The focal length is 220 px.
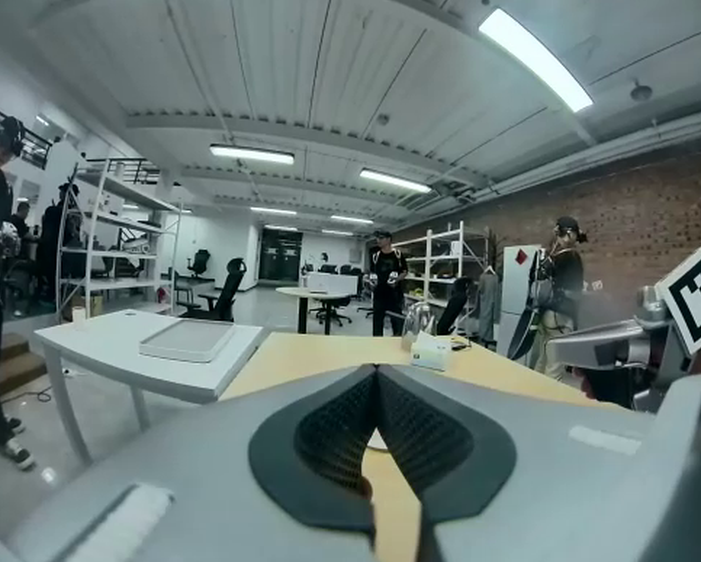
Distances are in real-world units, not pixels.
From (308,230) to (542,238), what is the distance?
5.068 metres

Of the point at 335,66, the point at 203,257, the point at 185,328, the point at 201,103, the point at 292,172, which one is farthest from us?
the point at 203,257

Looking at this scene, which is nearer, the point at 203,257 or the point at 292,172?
the point at 292,172

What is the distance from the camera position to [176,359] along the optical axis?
1.908 ft

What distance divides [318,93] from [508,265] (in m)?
2.995

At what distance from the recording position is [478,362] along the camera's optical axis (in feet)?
2.519

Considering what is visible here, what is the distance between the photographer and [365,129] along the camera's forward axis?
95.26 inches

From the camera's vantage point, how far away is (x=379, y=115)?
2100 millimetres

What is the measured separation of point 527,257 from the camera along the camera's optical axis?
6.867 ft

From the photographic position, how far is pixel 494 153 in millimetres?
2394

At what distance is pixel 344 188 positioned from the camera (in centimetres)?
449.2

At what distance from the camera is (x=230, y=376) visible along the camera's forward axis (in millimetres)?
579

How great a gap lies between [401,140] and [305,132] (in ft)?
4.163

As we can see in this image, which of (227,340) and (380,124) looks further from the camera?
(380,124)

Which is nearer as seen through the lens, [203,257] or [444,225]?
[444,225]

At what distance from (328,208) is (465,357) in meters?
5.157

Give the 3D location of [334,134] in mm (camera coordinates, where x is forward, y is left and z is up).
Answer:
(2521, 243, 1911)

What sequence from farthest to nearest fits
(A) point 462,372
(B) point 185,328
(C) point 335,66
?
1. (C) point 335,66
2. (B) point 185,328
3. (A) point 462,372

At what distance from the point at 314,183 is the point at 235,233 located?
2400mm

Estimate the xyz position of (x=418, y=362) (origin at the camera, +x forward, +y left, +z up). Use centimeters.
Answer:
(75.0, -24.1, -29.8)

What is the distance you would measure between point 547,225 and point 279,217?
18.036ft

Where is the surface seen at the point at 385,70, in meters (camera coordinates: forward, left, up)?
(1.444, -0.269, 1.876)

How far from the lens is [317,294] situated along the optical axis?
2.769 m
